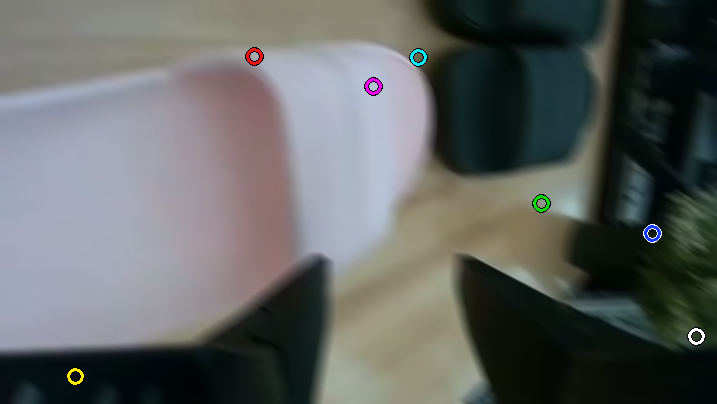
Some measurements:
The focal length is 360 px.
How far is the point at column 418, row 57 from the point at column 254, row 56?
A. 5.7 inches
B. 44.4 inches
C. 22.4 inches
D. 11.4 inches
A
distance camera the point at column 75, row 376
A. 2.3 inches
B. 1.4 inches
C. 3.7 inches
B
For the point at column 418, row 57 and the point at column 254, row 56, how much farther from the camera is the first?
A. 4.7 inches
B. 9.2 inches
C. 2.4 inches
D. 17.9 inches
A
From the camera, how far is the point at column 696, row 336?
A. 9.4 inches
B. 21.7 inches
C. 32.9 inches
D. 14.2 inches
D
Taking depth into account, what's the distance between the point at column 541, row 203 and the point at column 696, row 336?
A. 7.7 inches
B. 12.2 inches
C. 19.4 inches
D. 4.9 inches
A
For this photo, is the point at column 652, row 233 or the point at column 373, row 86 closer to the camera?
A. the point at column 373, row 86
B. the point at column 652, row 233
A
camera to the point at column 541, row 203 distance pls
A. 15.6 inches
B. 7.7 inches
A
